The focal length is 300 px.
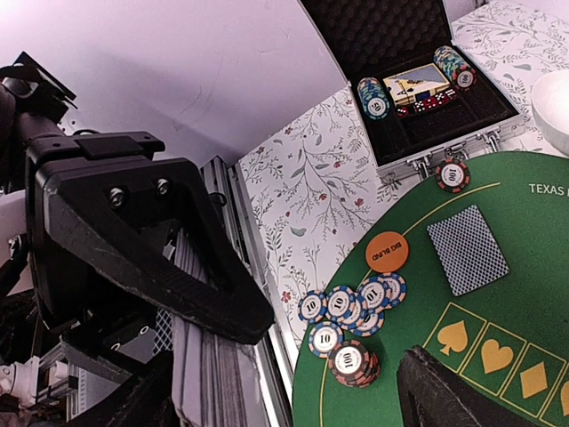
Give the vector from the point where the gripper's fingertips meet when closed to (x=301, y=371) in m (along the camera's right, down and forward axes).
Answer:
(0.015, 0.118, 0.200)

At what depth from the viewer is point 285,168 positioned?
0.490 m

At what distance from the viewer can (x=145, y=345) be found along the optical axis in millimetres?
430

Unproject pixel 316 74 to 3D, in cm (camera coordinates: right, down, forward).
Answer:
(6.1, -27.6, 56.3)

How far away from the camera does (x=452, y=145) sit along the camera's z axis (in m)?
0.309

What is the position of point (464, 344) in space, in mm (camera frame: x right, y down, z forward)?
(161, 120, 224)

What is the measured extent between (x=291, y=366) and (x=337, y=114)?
398 mm

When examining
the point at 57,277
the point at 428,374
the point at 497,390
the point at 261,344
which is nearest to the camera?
the point at 428,374

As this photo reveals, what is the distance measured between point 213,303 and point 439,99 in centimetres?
41.4

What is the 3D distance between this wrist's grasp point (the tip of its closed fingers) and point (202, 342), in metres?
0.034

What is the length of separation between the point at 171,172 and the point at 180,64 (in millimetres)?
480

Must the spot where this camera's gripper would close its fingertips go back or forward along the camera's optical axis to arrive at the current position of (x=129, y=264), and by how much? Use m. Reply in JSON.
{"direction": "back", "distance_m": 0.018}

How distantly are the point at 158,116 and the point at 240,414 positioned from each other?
587mm

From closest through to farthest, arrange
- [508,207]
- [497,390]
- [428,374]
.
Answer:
[428,374] → [497,390] → [508,207]

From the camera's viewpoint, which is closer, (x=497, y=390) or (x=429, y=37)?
(x=497, y=390)

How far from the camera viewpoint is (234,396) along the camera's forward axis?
65 mm

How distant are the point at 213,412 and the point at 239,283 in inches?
1.67

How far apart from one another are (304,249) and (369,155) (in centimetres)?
16.0

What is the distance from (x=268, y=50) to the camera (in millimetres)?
513

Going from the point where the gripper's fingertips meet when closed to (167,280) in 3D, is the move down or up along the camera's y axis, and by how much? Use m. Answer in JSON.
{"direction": "up", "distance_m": 0.033}

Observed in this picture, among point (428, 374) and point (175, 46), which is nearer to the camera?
point (428, 374)

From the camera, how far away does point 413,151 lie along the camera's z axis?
12.94 inches

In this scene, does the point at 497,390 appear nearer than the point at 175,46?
Yes

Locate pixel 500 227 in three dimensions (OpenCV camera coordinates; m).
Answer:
(0.220, 0.015, 0.257)

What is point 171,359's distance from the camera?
0.089m

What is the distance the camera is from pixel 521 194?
258 millimetres

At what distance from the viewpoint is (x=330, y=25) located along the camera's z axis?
39.0 centimetres
